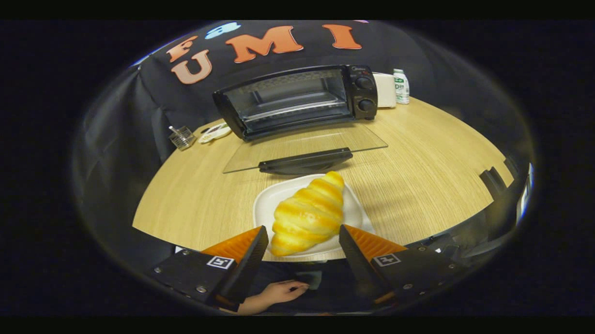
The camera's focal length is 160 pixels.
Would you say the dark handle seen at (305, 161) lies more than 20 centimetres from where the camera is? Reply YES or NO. YES
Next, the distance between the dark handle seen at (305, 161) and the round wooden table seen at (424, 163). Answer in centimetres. They're about 21.3 centimetres apart.
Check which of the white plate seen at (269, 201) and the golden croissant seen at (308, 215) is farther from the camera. The more distant is the white plate.
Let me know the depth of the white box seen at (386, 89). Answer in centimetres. Its depth is about 37.0 centimetres.
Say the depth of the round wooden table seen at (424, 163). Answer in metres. It's 0.213 metres away.
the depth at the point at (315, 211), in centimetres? About 15.4 centimetres from the camera.
